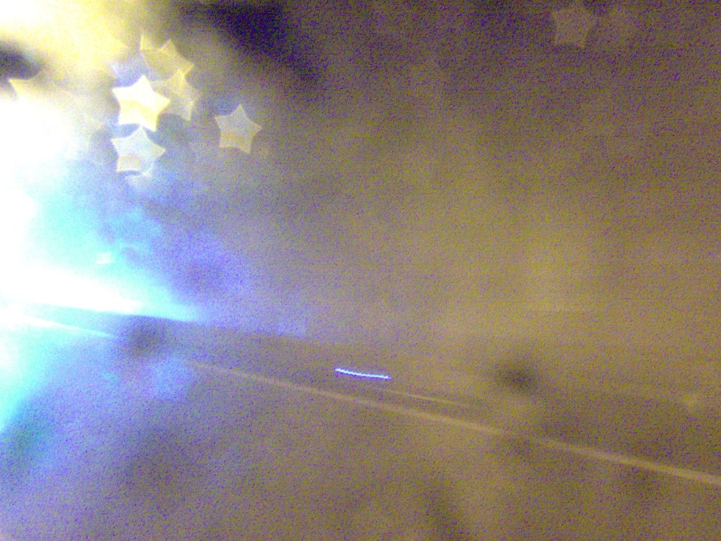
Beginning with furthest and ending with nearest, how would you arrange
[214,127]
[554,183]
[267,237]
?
1. [214,127]
2. [267,237]
3. [554,183]

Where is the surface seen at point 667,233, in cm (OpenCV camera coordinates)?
(296, -34, 565)

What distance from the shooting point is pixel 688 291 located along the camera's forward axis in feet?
18.1

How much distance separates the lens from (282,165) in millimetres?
10058

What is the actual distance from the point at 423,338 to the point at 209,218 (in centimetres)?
589

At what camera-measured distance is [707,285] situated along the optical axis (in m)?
5.41

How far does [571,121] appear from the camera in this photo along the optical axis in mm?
6294

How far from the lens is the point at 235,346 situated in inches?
444

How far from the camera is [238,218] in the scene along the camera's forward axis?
11.3 meters

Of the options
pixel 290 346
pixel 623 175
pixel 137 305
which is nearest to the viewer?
pixel 623 175

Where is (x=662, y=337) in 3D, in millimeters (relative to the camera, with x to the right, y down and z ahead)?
(2868, 621, 5595)

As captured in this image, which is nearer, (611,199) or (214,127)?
(611,199)

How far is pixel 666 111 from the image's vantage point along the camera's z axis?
5563mm

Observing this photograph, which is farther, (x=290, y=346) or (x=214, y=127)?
(x=214, y=127)

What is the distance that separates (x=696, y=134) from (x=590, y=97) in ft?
3.81

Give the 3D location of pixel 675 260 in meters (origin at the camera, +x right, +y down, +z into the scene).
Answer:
(3.02, -0.09, 5.60)

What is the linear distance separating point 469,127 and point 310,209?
325cm

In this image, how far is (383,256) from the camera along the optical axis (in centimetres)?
843

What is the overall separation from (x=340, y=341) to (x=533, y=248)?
3.36 metres

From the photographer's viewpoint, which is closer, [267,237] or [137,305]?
[267,237]

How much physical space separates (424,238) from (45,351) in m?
6.40

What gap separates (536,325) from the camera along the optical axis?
6648mm

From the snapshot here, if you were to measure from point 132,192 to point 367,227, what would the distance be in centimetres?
793
